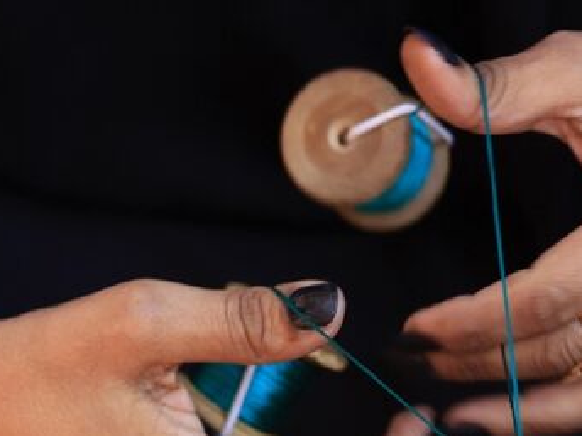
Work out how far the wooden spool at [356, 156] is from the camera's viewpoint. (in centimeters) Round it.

Looking through the camera, the wooden spool at [356, 156] is about 57 centimeters away.

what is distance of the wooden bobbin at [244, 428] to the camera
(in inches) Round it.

From the lens, the wooden bobbin at [244, 428] is about 22 inches away.

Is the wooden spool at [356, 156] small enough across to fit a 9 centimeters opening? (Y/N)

Y.

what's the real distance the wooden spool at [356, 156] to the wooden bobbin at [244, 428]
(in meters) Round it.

The estimated distance from the wooden bobbin at [244, 428] to the wooden spool at [356, 156] is 0.08 meters.

